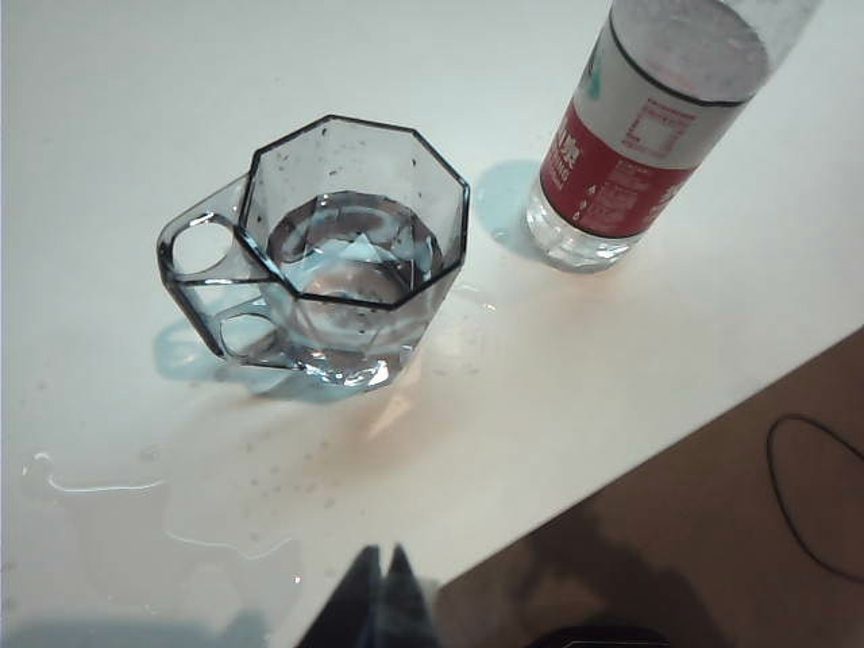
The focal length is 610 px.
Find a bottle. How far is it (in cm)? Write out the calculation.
Position in the image: (635, 135)
Endpoints: (590, 55), (711, 150)
Span in the image = sqrt((711 - 590)**2 + (150 - 55)**2) = 154 px
Actual span ~ 6.4 cm
Depth = focal length * actual span / span in the image = 610 * 6.4 / 154 = 25.4 cm
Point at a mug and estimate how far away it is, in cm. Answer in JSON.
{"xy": [344, 257], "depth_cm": 30.5}
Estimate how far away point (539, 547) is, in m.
0.269
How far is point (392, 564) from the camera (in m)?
0.258
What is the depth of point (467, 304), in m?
0.317
